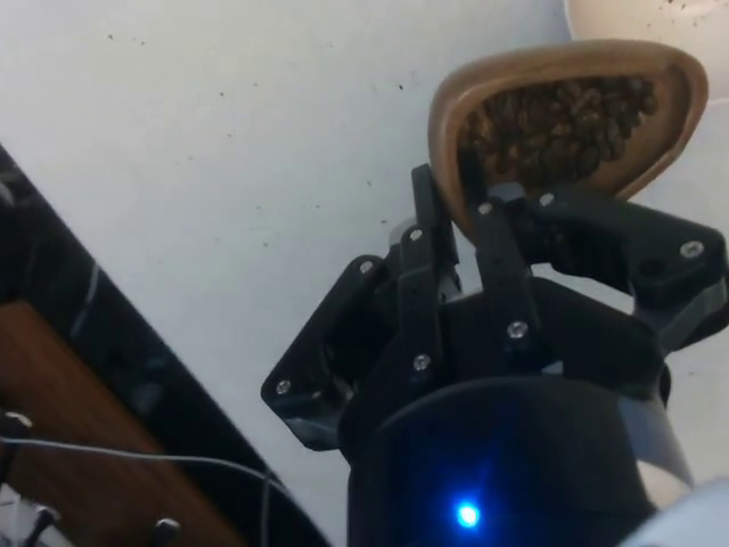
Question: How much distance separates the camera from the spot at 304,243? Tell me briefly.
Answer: Close to 21.5 inches.

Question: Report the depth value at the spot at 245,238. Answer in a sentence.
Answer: The spot at 245,238 sits about 22.2 inches away.

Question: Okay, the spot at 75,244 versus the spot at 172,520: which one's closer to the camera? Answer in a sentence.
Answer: The spot at 75,244 is nearer.

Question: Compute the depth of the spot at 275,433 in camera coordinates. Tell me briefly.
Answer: 28.7 inches, roughly.

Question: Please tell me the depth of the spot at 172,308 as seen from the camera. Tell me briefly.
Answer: Roughly 25.5 inches.

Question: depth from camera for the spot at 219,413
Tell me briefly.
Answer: Roughly 29.1 inches from the viewpoint.

